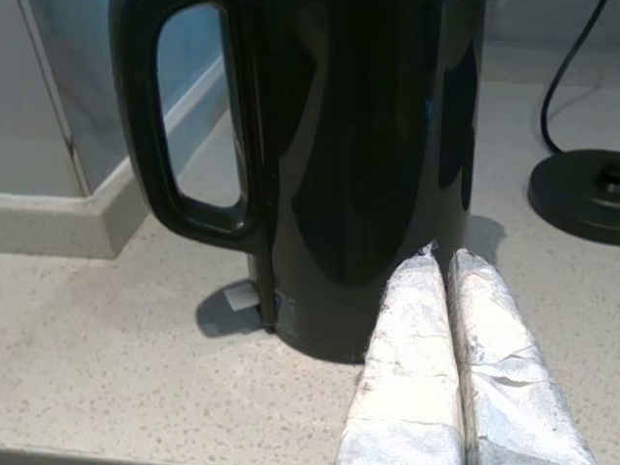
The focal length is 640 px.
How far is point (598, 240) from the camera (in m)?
0.487
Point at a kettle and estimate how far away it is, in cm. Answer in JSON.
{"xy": [350, 19], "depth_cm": 24.7}
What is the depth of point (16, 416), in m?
0.357
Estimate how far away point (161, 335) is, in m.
0.408
